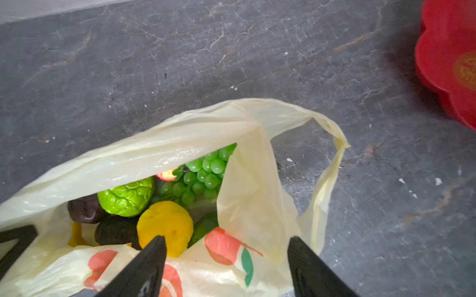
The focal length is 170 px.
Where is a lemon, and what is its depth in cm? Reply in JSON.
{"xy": [166, 220], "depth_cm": 20.5}
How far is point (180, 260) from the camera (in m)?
0.156
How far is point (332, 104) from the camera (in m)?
0.274
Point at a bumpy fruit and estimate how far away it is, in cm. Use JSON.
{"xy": [124, 200], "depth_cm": 21.9}
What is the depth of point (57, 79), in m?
0.343
